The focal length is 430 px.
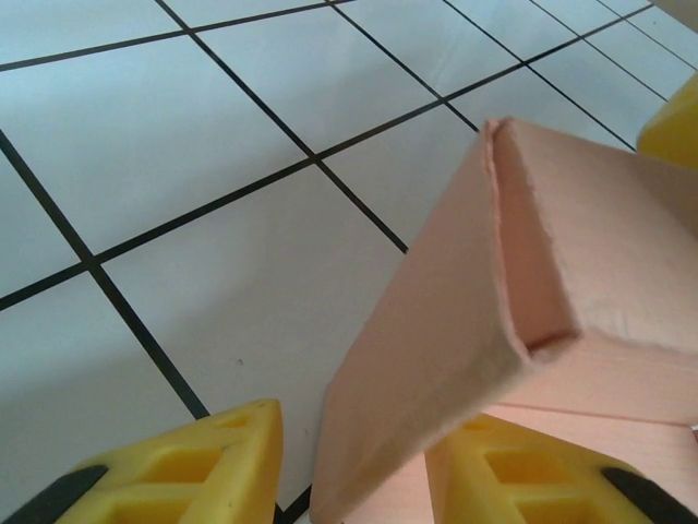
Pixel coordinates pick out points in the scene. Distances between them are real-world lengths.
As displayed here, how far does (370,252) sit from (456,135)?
100 millimetres

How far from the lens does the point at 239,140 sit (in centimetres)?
18.8

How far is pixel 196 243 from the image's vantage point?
155mm

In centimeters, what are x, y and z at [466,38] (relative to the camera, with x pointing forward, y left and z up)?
(29.7, -8.3, 15.6)

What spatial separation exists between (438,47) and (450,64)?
0.060 ft

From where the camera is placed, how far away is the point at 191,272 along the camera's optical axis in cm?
14.8

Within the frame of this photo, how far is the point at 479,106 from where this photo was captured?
0.839ft

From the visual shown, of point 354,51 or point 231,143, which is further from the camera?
point 354,51

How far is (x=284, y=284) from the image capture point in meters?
0.16

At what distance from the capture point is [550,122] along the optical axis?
0.27 metres

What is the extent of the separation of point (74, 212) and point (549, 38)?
35.5cm

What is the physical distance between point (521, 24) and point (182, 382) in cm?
35.9

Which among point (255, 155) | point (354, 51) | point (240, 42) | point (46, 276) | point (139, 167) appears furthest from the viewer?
point (354, 51)

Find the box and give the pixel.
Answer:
(436, 328)

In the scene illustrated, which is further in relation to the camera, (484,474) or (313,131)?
(313,131)

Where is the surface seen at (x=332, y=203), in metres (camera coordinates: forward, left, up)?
(0.183, 0.006, 0.026)

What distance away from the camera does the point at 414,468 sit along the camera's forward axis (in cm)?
13.1

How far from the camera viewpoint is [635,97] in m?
0.32
